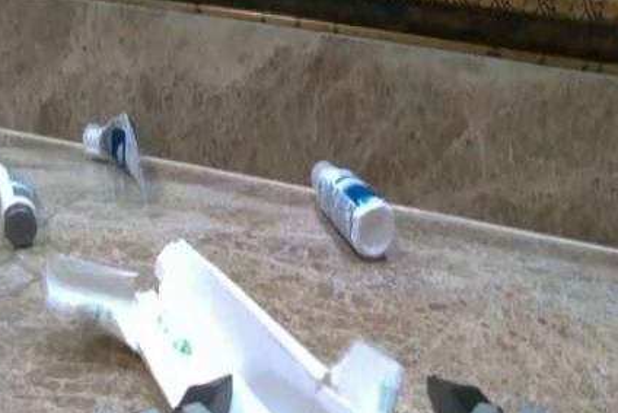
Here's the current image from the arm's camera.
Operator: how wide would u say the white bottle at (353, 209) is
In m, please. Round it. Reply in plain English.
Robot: From the image, the width of the white bottle at (353, 209) is estimated at 0.04 m.
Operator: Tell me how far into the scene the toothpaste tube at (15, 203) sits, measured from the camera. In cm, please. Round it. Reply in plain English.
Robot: From the lens, the toothpaste tube at (15, 203) is about 35 cm away.
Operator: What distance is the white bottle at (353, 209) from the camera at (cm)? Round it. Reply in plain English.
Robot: The camera is separated from the white bottle at (353, 209) by 38 cm.
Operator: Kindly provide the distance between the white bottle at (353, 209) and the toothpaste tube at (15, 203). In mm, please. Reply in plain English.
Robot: A straight line from the white bottle at (353, 209) to the toothpaste tube at (15, 203) would be 253 mm long.
